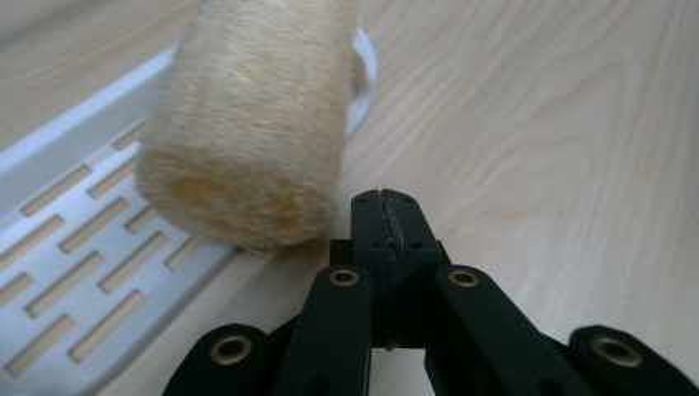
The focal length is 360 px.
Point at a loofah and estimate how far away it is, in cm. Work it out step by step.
Position in the image: (248, 124)
Opposite edges: (161, 105), (343, 131)
Size in pixels = √((343 − 161)² + (131 − 105)²) = 184 px
Actual size ≈ 4.2 cm
Depth = focal length × actual size / size in pixels = 360 × 4.2 / 184 = 8.2 cm
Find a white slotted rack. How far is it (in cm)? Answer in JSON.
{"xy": [75, 273], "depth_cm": 10.3}
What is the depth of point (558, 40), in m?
0.179
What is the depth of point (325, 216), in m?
0.084
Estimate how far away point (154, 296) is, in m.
0.101
